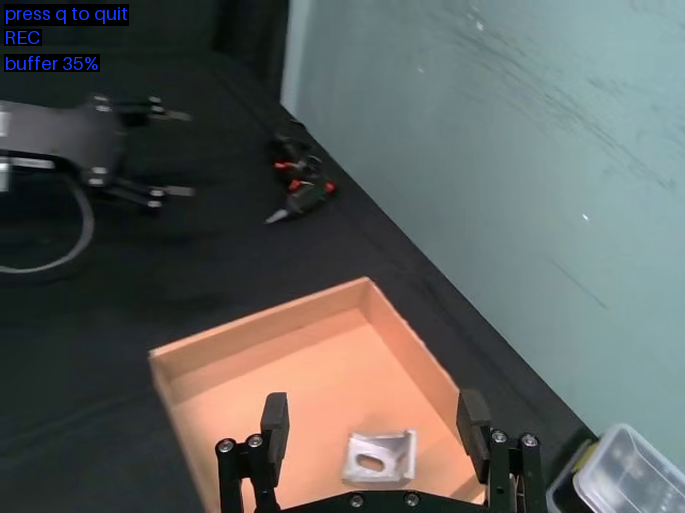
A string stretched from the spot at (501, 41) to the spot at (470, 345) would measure 49.1 centimetres.
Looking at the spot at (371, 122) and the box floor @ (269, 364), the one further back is the spot at (371, 122).
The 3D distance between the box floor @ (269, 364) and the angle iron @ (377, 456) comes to 11.3 centimetres.
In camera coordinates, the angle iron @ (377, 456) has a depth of 31.6 centimetres.
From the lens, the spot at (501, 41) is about 64.7 centimetres away.
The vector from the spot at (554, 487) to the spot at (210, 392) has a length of 28.6 centimetres.
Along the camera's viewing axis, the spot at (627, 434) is 34.7 centimetres out.
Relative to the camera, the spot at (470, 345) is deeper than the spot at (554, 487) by 9.6 centimetres.
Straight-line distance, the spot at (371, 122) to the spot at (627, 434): 74.9 centimetres.
